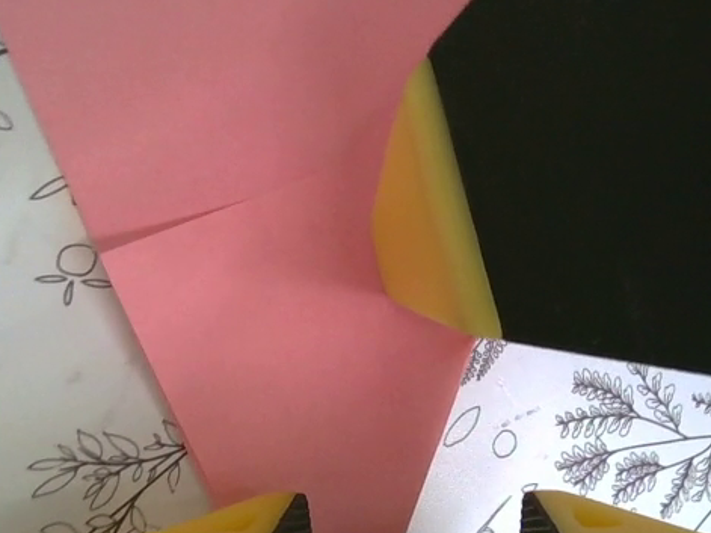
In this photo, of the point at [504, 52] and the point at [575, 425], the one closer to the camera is the point at [504, 52].
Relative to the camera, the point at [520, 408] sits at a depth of 0.13 m.
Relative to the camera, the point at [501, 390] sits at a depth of 0.13 m.
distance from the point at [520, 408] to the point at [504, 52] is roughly 0.08 m
